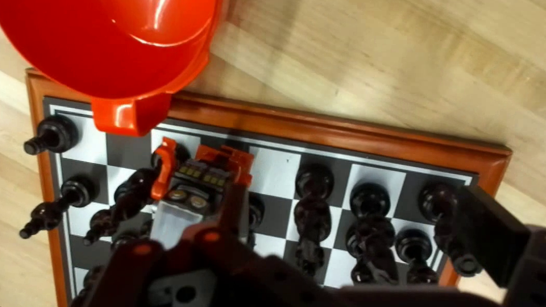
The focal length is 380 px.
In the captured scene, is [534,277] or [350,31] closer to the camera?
[534,277]

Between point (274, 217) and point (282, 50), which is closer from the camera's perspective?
point (282, 50)

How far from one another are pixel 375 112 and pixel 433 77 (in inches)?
1.84

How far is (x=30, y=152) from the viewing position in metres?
0.287

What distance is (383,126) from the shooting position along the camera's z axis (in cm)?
28.5

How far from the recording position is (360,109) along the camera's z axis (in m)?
0.285

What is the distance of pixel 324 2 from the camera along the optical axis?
262 millimetres

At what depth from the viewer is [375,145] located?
0.277m

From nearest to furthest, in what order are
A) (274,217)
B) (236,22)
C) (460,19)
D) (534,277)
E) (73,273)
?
1. (534,277)
2. (460,19)
3. (236,22)
4. (274,217)
5. (73,273)

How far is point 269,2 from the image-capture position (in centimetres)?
26.8

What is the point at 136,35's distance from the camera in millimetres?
292

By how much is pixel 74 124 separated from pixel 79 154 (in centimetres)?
2.7

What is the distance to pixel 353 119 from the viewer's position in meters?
0.289

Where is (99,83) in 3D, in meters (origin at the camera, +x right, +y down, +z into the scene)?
(-0.108, -0.043, 0.240)

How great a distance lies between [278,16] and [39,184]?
0.277 metres

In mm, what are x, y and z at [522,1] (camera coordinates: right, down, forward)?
(160, -98, 241)

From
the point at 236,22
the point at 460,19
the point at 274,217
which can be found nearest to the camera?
the point at 460,19

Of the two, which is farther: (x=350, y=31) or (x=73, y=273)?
(x=73, y=273)

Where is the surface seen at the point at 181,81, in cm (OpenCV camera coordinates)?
(-5.4, -4.2, 22.4)

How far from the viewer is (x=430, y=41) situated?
0.259 metres

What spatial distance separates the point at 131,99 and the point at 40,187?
0.210 meters

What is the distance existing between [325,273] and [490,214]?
0.212 metres

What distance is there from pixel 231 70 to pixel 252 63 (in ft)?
0.059
